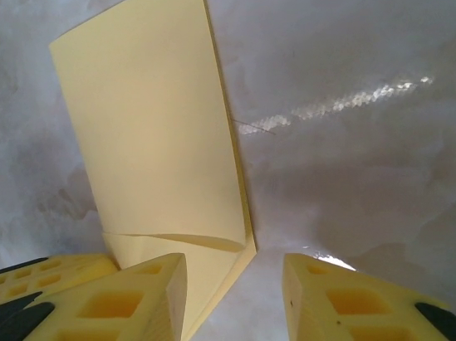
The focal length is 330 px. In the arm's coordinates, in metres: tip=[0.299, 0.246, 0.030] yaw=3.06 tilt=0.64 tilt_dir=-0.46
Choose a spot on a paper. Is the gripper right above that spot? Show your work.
Paper: at (151, 133)
Where the gripper would land: (273, 236)
Offset right in the image ≈ -0.056 m
Offset up in the image ≈ 0.030 m
Image right, in the arm's axes = (cos(yaw), sin(yaw)) = (cos(3.06), sin(3.06)) = (-0.997, 0.082)
Image up, in the arm's axes = (-sin(yaw), cos(yaw)) = (-0.082, -0.997)
Move = offset right × image right + offset up × image up = -0.056 × (-0.997, 0.082) + 0.030 × (-0.082, -0.997) = (0.053, -0.035) m
Target = tip + move = (0.299, 0.246) + (0.053, -0.035) = (0.352, 0.211) m
Length of the move = √(0.053² + (-0.035)²) = 0.064 m
Lined up (within 0.02 m)? 0.064 ≥ 0.02, so no
